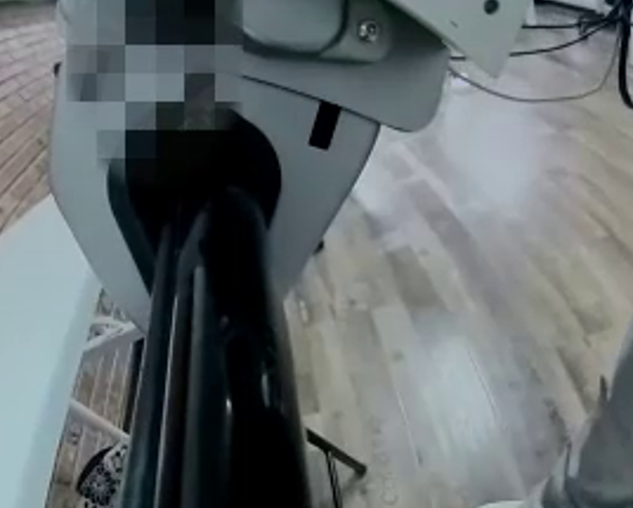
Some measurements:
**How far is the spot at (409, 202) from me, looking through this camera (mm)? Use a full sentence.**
The spot at (409, 202) appears at a camera distance of 1457 millimetres.

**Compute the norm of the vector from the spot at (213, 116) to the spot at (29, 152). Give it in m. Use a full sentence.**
In the real scene, the spot at (213, 116) and the spot at (29, 152) are separated by 1.358 metres, point to point.

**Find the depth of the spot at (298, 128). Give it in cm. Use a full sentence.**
From where the picture was taken, the spot at (298, 128) is about 11.6 centimetres away.

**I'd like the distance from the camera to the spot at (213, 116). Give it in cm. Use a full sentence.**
The camera sees the spot at (213, 116) at a depth of 11.0 centimetres.

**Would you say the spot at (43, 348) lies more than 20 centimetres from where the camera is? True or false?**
false

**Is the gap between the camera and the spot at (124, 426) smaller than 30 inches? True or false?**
false

